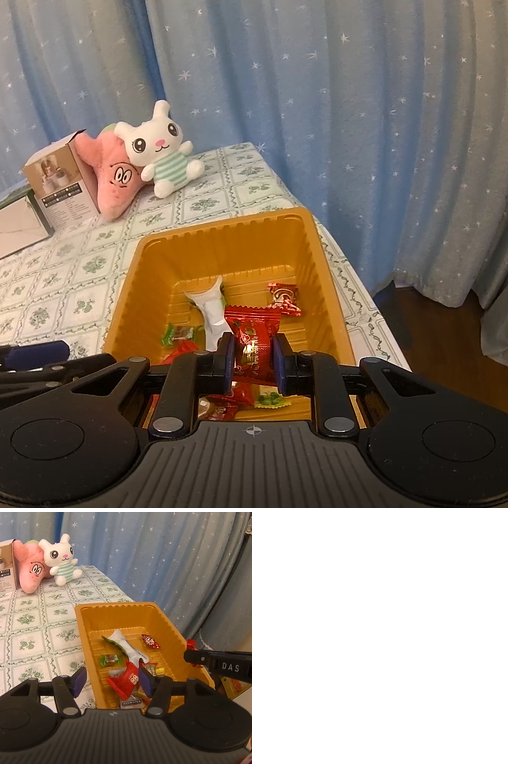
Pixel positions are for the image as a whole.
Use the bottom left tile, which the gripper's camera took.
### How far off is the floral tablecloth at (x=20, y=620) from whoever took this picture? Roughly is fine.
30 cm

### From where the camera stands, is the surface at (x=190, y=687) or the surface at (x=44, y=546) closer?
the surface at (x=190, y=687)

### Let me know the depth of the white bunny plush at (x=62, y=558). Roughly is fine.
40 cm

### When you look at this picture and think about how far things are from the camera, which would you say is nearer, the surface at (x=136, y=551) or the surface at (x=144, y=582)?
the surface at (x=136, y=551)

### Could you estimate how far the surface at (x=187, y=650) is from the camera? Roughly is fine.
20 cm

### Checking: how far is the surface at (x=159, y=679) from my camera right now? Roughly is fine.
10 cm

